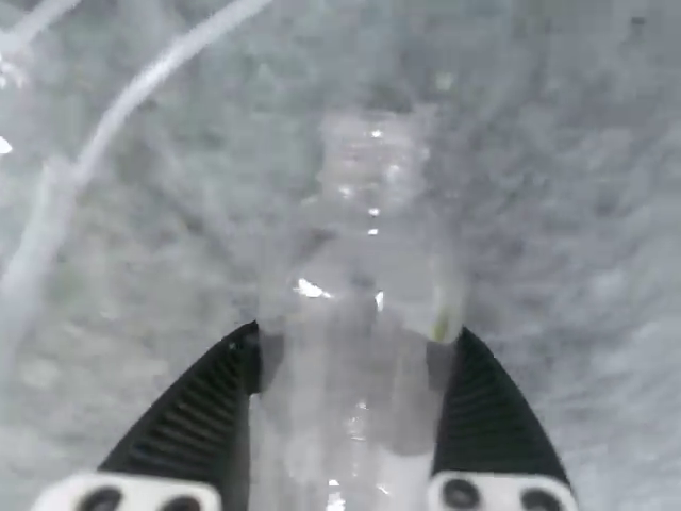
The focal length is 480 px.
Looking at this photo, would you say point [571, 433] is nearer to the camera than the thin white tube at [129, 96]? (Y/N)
N
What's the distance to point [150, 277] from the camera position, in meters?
about 0.124 m
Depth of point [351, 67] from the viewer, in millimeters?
about 103 mm
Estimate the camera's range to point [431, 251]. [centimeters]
about 11.4 cm
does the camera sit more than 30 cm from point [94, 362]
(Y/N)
N
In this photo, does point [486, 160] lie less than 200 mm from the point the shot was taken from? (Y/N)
Y
